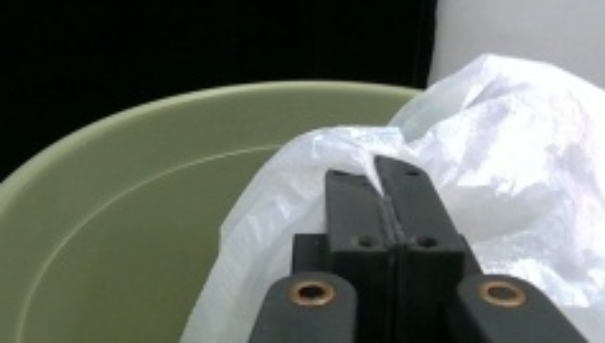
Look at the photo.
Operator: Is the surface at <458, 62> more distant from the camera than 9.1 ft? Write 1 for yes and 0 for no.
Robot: 0
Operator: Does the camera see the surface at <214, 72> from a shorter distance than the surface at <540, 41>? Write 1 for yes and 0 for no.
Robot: 1
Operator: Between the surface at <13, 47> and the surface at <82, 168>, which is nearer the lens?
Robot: surface at <82, 168>
